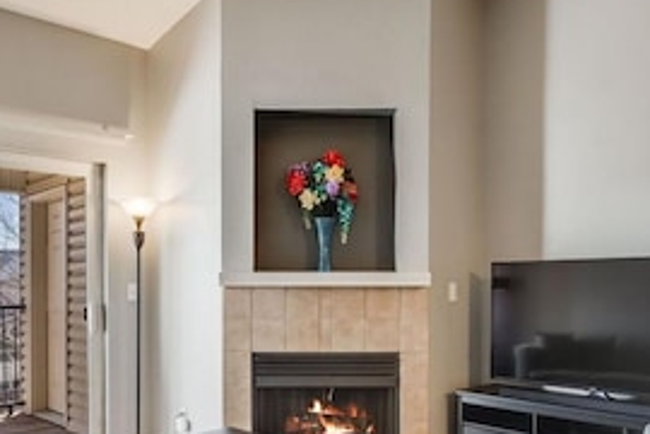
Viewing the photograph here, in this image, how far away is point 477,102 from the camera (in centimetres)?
417

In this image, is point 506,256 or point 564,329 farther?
point 506,256

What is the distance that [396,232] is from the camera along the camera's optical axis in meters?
3.75

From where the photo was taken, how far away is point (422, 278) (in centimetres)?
358

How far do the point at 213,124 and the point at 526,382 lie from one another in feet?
7.63

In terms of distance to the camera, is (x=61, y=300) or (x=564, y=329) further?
(x=61, y=300)

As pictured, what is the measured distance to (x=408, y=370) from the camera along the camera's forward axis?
354cm

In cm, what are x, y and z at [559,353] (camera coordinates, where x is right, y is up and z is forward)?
(126, -74, 334)

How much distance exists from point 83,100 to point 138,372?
181 centimetres

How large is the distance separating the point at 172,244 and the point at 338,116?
133 cm

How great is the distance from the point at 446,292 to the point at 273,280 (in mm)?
1050

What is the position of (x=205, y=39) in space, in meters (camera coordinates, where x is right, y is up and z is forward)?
(-0.71, 1.03, 3.90)

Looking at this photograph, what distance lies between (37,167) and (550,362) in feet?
10.8

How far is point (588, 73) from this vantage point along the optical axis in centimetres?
371

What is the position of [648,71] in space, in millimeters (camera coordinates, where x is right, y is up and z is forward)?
(1702, 741, 3447)

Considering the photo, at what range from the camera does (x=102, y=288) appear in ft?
13.7

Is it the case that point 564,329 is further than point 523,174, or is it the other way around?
point 523,174

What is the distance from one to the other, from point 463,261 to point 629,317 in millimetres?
1074

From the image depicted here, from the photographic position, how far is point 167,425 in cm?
398

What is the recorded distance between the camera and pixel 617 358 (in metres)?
3.11

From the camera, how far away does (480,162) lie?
4148mm
